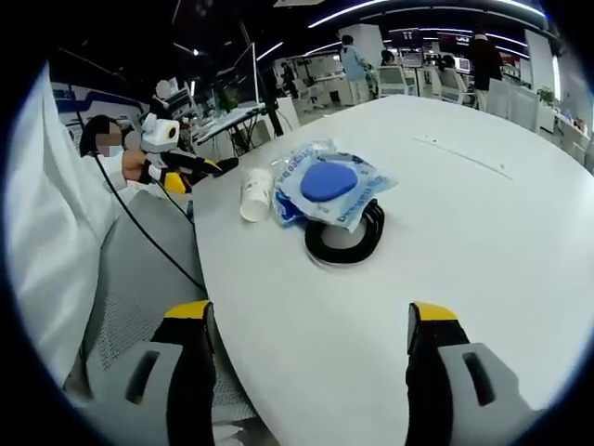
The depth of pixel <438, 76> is 168 cm.
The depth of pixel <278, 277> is 25 cm.
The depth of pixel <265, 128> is 195 cm.
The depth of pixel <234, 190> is 47 cm.
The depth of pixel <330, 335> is 18 cm.
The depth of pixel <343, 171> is 29 cm.
